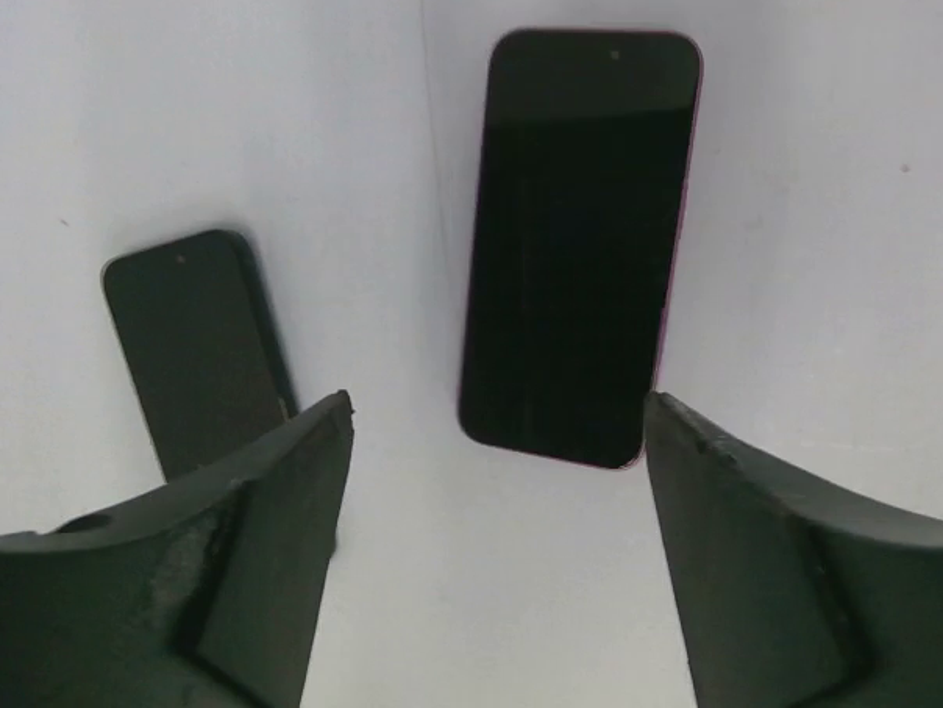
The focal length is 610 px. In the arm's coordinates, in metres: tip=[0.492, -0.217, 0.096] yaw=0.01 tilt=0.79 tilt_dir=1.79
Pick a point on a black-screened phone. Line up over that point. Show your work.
Black-screened phone: pixel (578, 246)
Spot straight below the gripper: (542, 364)
Error right in the picture ≈ 0.013 m
Error up in the picture ≈ 0.041 m
Picture right, in the arm's axes = (cos(yaw), sin(yaw)) = (cos(0.01), sin(0.01)) = (1.000, 0.010)
Picture up, in the arm's axes = (-sin(yaw), cos(yaw)) = (-0.010, 1.000)
Move = error right × picture right + error up × picture up = 0.013 × (1.000, 0.010) + 0.041 × (-0.010, 1.000) = (0.013, 0.041) m
Target = tip + move = (0.492, -0.217) + (0.013, 0.041) = (0.505, -0.176) m
Length of the move = √(0.013² + 0.041²) = 0.043 m
Lined up to begin with (within 0.02 m)? 0.043 ≥ 0.02, so no
